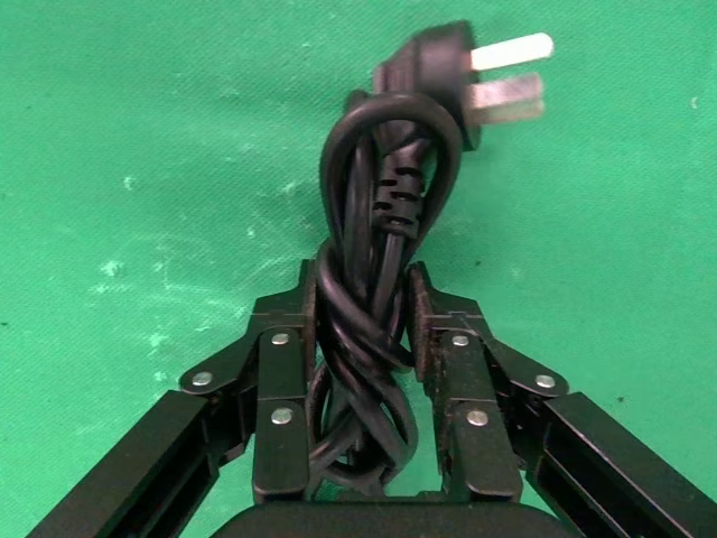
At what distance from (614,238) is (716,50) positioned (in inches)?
2.89

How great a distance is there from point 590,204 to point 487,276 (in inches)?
1.85

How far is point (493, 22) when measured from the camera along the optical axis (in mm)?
175

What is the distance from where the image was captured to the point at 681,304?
201 mm

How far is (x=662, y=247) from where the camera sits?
19.5 cm

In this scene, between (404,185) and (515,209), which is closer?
(404,185)

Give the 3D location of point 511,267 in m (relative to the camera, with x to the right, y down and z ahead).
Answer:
(0.059, -0.001, 0.193)

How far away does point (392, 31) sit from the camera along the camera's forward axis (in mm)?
175

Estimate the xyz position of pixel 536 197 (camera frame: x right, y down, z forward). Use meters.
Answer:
(0.067, -0.027, 0.187)

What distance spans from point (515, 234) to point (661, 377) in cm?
9.0

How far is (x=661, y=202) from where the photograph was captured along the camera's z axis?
7.51 inches

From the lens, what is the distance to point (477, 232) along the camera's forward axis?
18.9 cm

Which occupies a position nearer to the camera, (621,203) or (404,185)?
(404,185)

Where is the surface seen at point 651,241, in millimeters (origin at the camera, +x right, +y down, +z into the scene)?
(114, -11, 194)

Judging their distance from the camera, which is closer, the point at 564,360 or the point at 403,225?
the point at 403,225

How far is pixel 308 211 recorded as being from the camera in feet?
0.615

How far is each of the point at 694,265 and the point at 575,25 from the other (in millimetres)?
104

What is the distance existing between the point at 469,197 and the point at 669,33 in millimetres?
89

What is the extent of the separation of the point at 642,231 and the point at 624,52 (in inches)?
2.62

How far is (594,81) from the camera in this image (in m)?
0.180

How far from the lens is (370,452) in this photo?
0.157m
